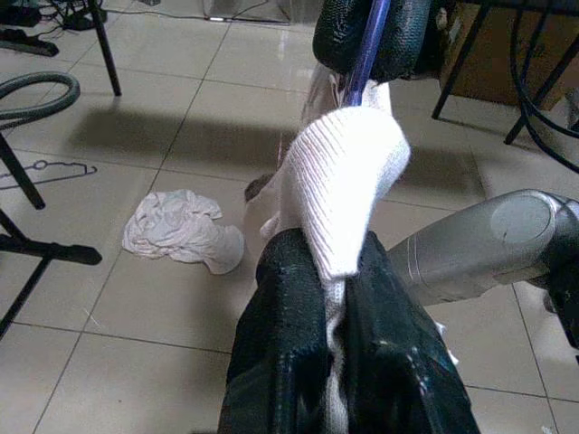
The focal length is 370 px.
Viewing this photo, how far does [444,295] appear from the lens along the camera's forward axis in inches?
14.55

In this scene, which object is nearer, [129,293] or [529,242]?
[529,242]

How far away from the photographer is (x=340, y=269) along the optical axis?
0.065m

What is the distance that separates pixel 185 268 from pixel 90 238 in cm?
27.0

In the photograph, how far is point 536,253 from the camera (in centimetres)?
28.5

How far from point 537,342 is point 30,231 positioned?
52.67 inches

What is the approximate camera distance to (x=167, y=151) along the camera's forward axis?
117.6cm

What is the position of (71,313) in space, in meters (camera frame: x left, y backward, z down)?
(0.515, -0.852, 0.221)

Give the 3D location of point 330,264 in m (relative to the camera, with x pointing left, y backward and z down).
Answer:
(-0.007, -0.065, 0.008)

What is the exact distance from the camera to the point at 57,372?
0.784 m

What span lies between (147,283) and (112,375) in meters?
0.216

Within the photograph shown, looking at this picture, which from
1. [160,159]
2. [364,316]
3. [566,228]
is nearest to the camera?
[364,316]

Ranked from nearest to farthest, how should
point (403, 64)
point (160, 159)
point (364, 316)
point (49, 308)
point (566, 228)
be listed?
point (364, 316), point (403, 64), point (566, 228), point (49, 308), point (160, 159)

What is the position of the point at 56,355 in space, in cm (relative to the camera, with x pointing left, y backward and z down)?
(51.8, -80.2, 30.1)

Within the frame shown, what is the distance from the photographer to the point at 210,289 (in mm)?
915

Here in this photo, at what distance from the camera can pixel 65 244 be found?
3.104 ft

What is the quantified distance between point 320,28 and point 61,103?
141.6 cm

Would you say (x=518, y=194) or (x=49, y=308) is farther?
(x=49, y=308)

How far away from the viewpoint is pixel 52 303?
86.1 centimetres

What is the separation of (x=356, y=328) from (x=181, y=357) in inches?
33.84

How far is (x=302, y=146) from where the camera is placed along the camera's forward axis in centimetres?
7.4

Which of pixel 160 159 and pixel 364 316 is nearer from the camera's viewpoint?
pixel 364 316

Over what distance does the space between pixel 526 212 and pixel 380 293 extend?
28.7 centimetres
